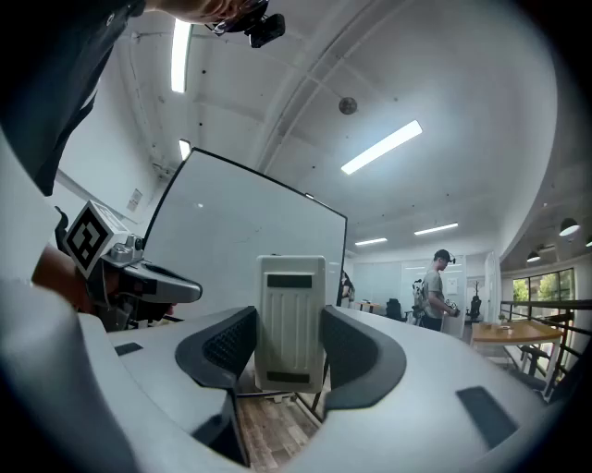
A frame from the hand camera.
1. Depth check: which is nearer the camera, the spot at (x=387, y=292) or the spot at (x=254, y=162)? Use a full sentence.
Out of the spot at (x=387, y=292) and the spot at (x=254, y=162), closest to the camera is the spot at (x=254, y=162).
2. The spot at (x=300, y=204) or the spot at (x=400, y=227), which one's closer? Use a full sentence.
From the camera's viewpoint, the closer of the spot at (x=400, y=227) and the spot at (x=300, y=204) is the spot at (x=300, y=204).
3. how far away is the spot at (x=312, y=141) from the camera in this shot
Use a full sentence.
The spot at (x=312, y=141) has a depth from the camera of 2.24 meters.
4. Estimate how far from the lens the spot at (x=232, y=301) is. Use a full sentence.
The camera's distance to the spot at (x=232, y=301) comes out to 0.62 meters.
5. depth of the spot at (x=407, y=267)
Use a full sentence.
The camera's distance to the spot at (x=407, y=267) comes out to 3.92 meters.
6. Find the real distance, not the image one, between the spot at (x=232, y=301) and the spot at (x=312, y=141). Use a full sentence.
The estimated distance from the spot at (x=312, y=141) to the spot at (x=232, y=301) is 2.67 meters.
